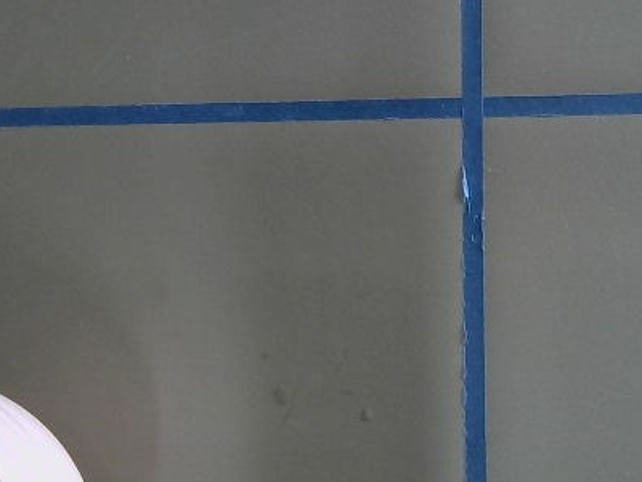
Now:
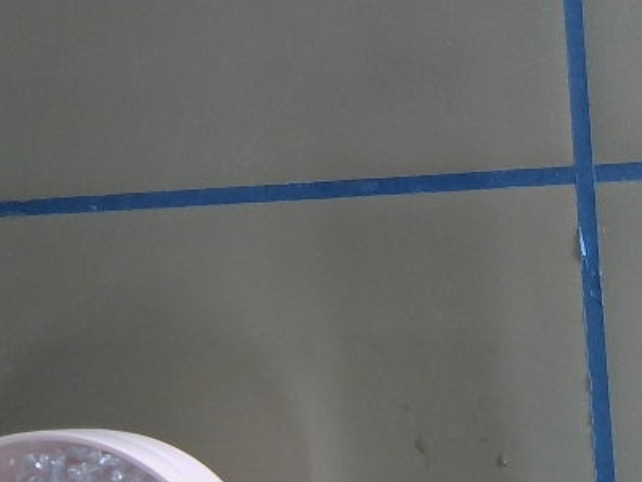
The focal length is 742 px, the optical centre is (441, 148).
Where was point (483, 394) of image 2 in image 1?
[349, 344]
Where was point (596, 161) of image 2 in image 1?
[485, 93]
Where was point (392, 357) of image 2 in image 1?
[251, 301]
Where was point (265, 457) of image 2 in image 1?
[109, 404]
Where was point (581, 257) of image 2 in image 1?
[463, 199]
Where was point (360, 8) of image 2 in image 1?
out of view
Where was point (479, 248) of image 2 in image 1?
[352, 184]
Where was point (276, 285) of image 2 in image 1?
[127, 217]
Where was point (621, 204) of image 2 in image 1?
[510, 142]
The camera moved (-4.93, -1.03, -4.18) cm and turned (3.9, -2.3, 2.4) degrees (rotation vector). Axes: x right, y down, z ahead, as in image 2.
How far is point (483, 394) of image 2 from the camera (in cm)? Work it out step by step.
Same point in image 1: (349, 344)
Lens distortion: small
Without the rotation = (349, 344) rotated by (-3.9, 2.3, -2.4) degrees = (387, 401)
Disparity in x = 387 − 483 = -96 px
Pixels from centre = 387 − 441 = -54 px
Depth = (focal length × move right − pixels from centre × move ahead) / disparity = (742 × (-4.93) − (-54) × (-4.18)) / (-96) = (-3658.06 − 225.72) / (-96) = -3883.78 / (-96) = 40.5 cm
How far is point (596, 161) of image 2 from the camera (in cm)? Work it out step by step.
Same point in image 1: (485, 93)
Lens distortion: small
Without the rotation = (485, 93) rotated by (-3.9, 2.3, -2.4) degrees = (514, 141)
Disparity in x = 514 − 596 = -82 px
Pixels from centre = 514 − 441 = 73 px
Depth = (focal length × move right − pixels from centre × move ahead) / disparity = (742 × (-4.93) − 73 × (-4.18)) / (-82) = (-3658.06 − (-305.14)) / (-82) = -3352.92 / (-82) = 40.9 cm
